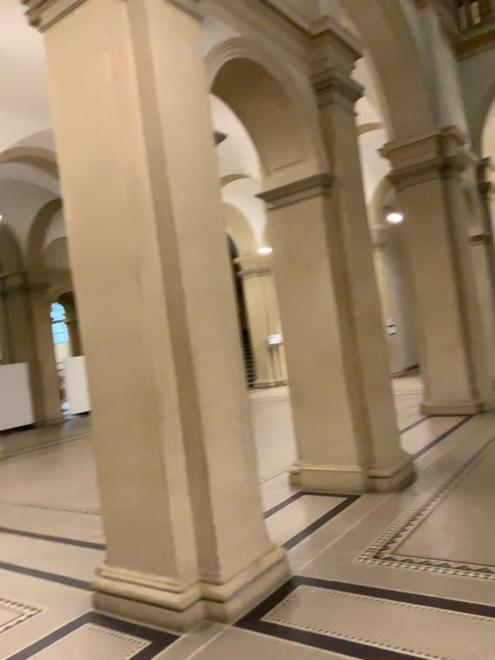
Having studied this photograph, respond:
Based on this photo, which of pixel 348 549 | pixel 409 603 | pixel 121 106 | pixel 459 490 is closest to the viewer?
pixel 409 603

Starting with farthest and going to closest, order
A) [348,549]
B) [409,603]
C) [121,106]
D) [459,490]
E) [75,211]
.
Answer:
[459,490] > [348,549] > [75,211] > [121,106] > [409,603]

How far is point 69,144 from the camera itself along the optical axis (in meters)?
3.69

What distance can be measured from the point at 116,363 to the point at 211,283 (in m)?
0.80

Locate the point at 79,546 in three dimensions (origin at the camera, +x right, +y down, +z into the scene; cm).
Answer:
(-146, 189, 475)

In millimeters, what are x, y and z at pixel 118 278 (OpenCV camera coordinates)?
(-817, -312, 3455)

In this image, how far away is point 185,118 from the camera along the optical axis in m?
3.64

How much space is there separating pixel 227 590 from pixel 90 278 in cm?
212

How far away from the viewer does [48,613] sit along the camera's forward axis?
142 inches

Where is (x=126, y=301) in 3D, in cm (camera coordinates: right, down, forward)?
(-77, -17, 345)

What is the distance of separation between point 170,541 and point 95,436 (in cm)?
85

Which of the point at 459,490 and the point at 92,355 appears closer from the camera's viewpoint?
the point at 92,355

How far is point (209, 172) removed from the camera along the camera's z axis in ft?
12.1

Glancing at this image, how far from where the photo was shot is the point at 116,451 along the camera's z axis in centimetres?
356

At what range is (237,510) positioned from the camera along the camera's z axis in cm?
355

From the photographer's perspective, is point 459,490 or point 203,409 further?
point 459,490

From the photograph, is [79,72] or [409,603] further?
[79,72]

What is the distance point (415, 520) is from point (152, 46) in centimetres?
395

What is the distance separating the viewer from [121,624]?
11.0 feet

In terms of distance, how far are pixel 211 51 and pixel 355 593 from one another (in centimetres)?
369

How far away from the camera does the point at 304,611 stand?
10.5ft

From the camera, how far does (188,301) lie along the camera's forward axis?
3.48 metres

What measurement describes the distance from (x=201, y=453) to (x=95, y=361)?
0.92m
